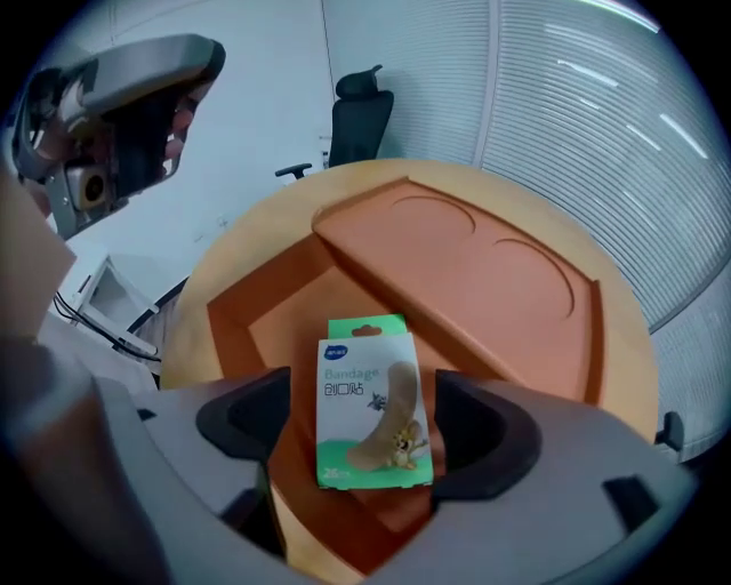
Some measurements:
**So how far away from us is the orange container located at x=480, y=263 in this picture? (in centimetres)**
11.7 cm

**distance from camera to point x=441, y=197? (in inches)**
6.8 in

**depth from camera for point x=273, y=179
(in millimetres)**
1266 mm

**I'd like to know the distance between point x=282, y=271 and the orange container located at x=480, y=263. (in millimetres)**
172 mm

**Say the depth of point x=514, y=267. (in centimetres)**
11.2 cm

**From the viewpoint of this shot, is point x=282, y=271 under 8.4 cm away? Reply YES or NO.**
NO

